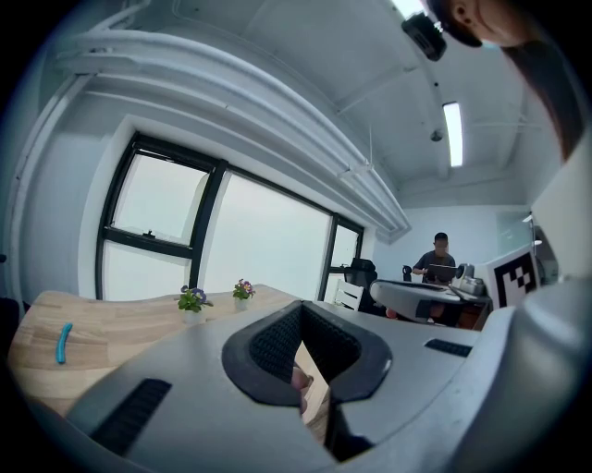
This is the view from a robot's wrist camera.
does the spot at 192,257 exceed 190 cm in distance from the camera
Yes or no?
no
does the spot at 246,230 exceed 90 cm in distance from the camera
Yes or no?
yes
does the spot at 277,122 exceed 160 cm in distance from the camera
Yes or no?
no
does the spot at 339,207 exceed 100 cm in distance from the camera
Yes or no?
yes
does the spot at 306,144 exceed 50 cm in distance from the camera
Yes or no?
yes
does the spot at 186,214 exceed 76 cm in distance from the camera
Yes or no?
yes
